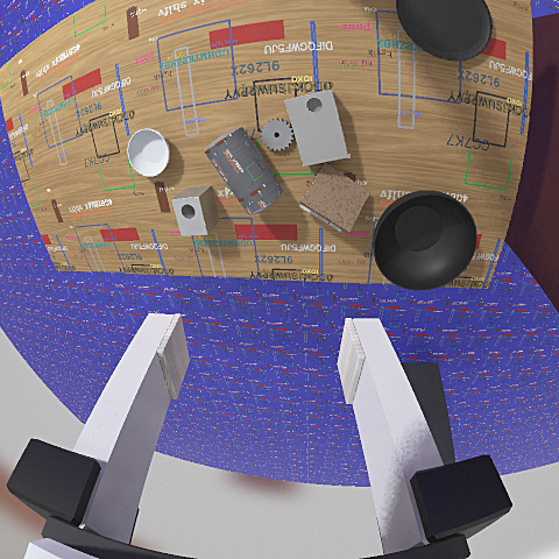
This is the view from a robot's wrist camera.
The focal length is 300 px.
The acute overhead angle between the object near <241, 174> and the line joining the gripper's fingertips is 56°.
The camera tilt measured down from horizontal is 52°.
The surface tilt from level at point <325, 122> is 0°.
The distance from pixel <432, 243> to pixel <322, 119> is 27.5 centimeters.
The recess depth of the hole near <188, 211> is 2.1 centimeters.
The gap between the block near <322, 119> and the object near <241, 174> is 4.5 centimeters.
